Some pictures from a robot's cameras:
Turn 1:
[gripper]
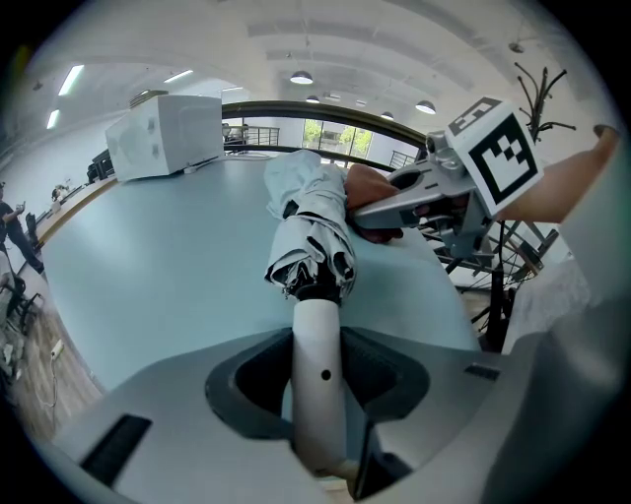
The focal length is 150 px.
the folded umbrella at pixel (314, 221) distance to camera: 4.5 inches
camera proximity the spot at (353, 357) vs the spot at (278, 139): the spot at (353, 357)
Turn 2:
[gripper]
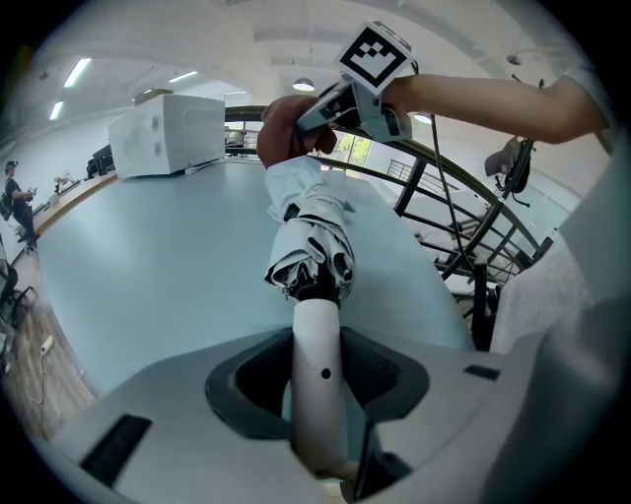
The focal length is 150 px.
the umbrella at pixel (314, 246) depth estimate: 4.2 inches
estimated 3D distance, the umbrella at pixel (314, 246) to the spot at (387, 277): 4.4 inches
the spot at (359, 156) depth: 183.8 inches
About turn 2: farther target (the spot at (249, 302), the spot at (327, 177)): the spot at (327, 177)
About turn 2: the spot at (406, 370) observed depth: 1.9 inches
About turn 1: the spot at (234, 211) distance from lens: 8.9 inches
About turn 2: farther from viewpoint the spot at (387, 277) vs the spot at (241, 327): the spot at (387, 277)
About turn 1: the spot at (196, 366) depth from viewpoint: 3.2 inches
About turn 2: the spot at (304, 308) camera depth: 3.9 inches
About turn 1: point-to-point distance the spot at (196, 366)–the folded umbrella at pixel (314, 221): 5.8 inches
